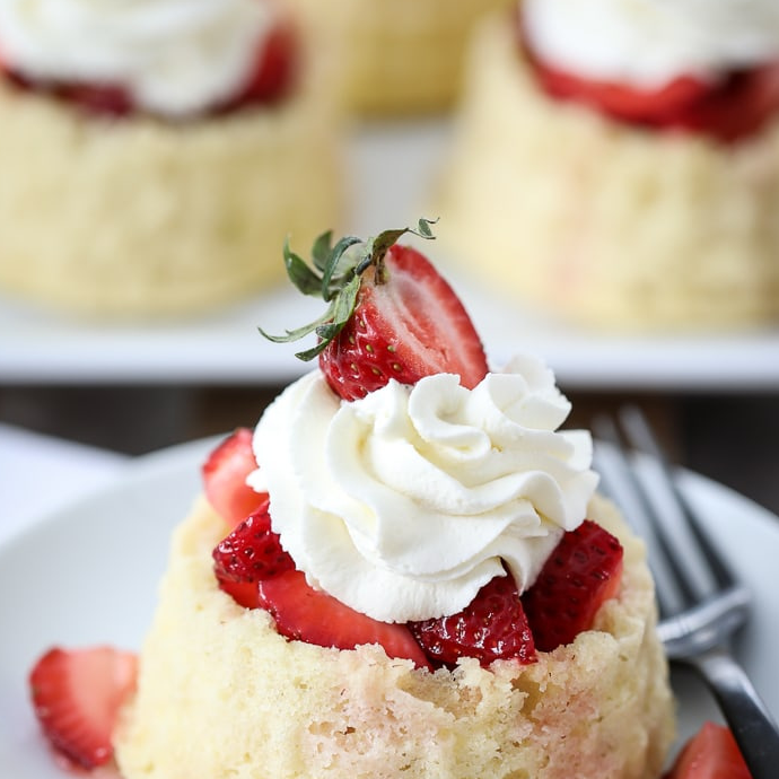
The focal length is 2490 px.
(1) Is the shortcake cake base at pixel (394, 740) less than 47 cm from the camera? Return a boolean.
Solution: true
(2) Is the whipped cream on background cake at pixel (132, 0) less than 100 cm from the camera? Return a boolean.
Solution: true
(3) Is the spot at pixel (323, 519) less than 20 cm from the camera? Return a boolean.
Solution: false
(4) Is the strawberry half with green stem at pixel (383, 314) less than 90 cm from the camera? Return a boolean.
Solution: true
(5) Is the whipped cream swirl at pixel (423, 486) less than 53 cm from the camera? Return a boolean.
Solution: true
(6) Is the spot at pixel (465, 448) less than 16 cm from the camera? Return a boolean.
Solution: false
